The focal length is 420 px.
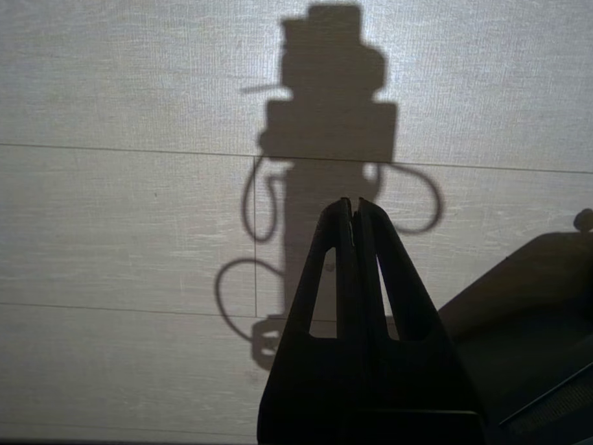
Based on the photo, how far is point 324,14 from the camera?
1.278ft

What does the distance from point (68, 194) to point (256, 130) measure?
223 millimetres

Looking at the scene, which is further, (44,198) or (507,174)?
(44,198)

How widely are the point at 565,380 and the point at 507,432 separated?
58mm

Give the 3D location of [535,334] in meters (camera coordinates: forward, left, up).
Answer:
(0.427, -0.252, -0.118)

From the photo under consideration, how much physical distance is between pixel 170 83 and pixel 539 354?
44.4cm

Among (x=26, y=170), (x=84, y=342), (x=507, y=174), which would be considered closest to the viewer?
(x=507, y=174)

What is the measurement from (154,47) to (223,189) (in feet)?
0.494

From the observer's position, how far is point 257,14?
393 millimetres

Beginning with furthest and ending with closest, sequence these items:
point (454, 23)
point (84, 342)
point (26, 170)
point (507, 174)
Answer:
point (84, 342), point (26, 170), point (507, 174), point (454, 23)

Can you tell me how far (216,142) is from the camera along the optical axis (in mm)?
439

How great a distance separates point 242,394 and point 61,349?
24.2 cm

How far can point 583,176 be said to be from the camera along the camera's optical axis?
0.428 m

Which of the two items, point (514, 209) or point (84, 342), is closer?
point (514, 209)

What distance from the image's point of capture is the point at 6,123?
1.471 feet

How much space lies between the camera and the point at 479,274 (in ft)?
1.558

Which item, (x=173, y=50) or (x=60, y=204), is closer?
(x=173, y=50)

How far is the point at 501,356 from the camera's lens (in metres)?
0.407

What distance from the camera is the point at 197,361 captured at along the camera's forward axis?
1.788ft

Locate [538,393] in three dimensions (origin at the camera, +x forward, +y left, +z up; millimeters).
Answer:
(303, -182, -129)

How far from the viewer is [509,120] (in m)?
0.413

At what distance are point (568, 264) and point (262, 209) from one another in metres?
0.354

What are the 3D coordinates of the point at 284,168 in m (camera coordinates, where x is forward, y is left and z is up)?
(0.444, 0.012, 0.056)
